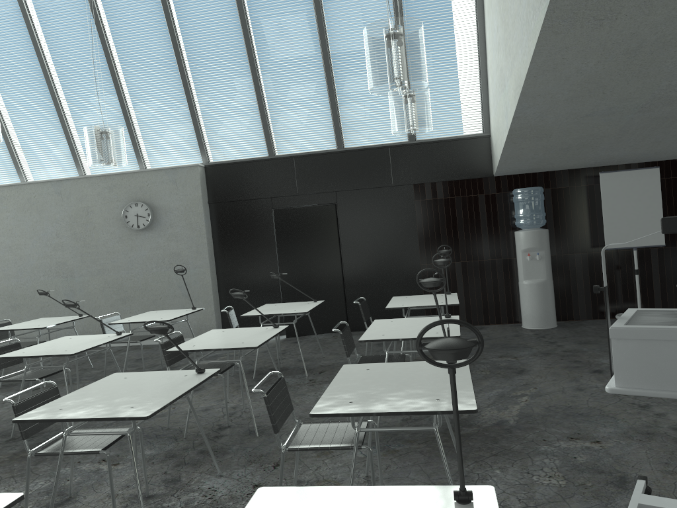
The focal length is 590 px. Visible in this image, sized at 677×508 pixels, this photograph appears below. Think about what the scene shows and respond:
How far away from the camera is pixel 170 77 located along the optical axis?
8065 millimetres

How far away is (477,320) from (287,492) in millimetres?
6494

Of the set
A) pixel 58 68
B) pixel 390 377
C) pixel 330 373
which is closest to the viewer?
pixel 390 377

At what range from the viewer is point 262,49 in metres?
7.78

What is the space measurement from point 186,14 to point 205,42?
42 centimetres

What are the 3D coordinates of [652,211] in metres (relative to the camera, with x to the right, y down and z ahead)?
(3.79, -0.51, 7.07)

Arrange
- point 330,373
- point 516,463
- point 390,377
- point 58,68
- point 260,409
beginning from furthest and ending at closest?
point 58,68, point 330,373, point 260,409, point 516,463, point 390,377

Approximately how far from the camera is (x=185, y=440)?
426 centimetres

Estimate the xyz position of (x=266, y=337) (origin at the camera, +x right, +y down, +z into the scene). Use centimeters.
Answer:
(-55, 64, 452)

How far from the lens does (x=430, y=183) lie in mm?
7924

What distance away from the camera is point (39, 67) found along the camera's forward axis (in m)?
8.27

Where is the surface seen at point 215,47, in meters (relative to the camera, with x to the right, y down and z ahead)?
(-1.66, -2.77, 7.87)

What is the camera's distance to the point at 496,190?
778 centimetres

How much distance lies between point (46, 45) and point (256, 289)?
4.46 m

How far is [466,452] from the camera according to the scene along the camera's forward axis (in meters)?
3.63

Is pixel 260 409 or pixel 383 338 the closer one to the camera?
pixel 383 338

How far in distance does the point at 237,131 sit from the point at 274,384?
5836 millimetres

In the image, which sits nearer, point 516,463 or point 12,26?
point 516,463

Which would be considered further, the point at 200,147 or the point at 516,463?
the point at 200,147

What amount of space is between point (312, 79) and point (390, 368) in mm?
5567

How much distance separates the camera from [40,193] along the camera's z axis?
28.6 ft

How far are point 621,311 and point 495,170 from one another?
2450mm

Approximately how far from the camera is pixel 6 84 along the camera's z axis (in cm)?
844
